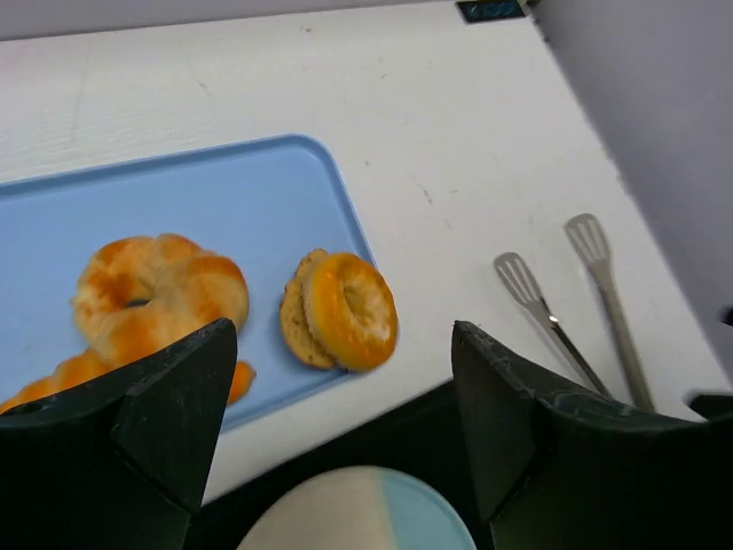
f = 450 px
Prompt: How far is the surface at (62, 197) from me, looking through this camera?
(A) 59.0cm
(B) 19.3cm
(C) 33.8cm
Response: (C)

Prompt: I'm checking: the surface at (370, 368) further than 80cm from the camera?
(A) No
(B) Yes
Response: (A)

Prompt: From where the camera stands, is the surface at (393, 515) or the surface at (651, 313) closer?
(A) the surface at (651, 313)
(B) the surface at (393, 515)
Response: (B)

